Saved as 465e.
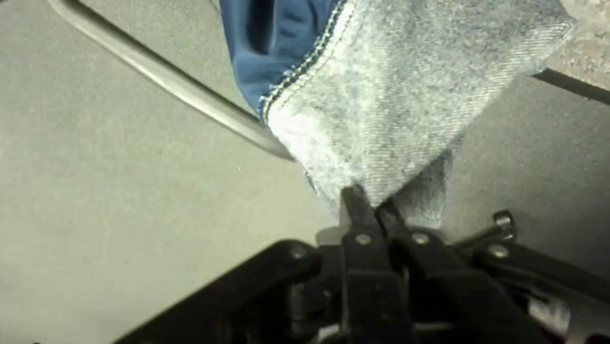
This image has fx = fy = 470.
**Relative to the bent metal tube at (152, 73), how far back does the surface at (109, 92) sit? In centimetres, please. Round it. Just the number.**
95

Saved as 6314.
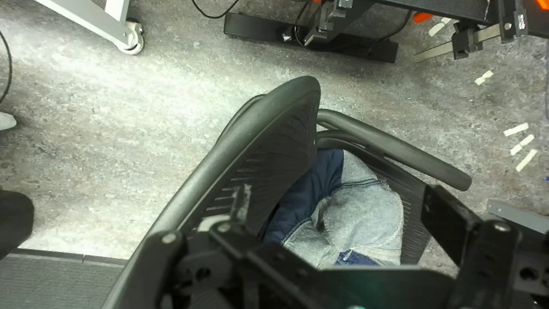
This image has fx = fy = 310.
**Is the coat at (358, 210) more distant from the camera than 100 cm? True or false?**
false

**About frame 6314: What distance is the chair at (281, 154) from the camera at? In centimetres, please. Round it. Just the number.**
35

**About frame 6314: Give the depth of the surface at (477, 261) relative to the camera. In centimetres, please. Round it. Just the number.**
9

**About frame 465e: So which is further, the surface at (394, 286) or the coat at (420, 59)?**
coat at (420, 59)

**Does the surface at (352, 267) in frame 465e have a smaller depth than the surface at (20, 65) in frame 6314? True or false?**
true

